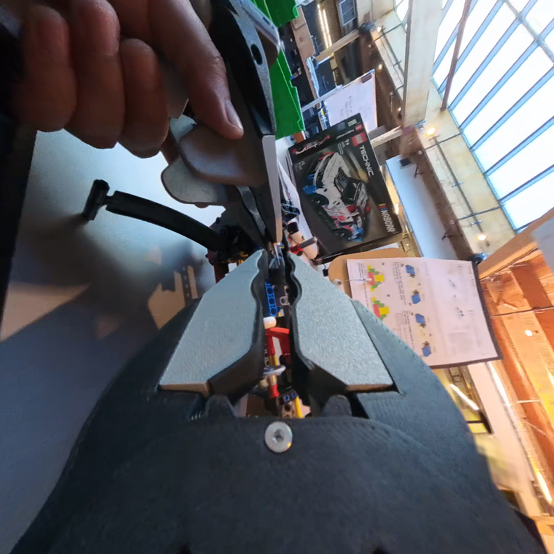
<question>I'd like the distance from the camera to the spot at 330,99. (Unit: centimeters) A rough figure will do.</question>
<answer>287 centimeters.</answer>
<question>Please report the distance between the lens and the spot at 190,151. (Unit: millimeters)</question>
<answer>116 millimeters.</answer>
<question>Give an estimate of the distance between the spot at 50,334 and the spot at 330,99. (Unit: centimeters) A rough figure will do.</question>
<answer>361 centimeters.</answer>
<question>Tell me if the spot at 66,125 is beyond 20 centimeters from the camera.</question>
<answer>Nope.</answer>
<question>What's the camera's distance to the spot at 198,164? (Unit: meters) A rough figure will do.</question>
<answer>0.12 meters.</answer>
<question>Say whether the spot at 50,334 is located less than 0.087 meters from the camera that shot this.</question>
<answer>Nope.</answer>
